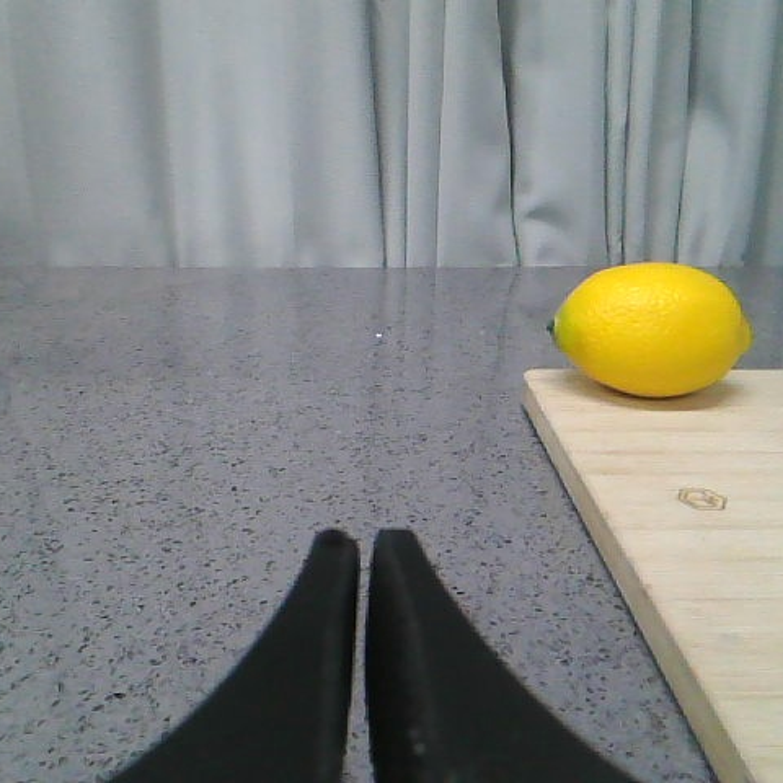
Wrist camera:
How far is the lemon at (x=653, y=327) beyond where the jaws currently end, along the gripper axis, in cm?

24.5 centimeters

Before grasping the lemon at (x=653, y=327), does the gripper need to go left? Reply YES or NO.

NO

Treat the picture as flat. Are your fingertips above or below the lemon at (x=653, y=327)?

below

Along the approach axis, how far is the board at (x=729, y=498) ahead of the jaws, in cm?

16.7 centimeters

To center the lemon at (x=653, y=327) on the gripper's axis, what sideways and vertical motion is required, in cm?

right by 13.2 centimeters and down by 4.2 centimeters

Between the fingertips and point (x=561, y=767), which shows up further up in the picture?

the fingertips

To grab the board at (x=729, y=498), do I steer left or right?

right

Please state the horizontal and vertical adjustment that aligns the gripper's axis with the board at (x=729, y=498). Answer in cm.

right by 13.9 centimeters and down by 8.4 centimeters

